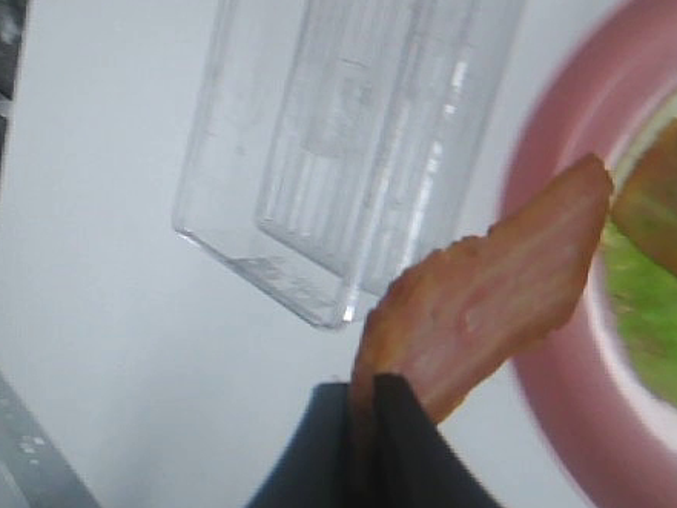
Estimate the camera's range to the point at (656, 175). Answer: The camera is 0.244m from the point at (656, 175).
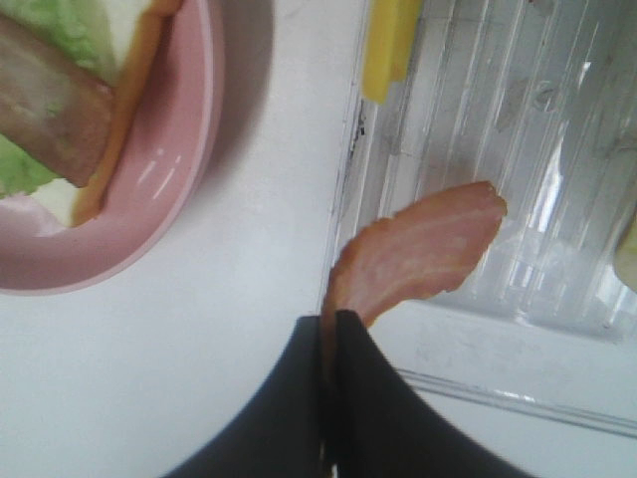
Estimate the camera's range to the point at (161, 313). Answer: The camera is 0.245m from the point at (161, 313).
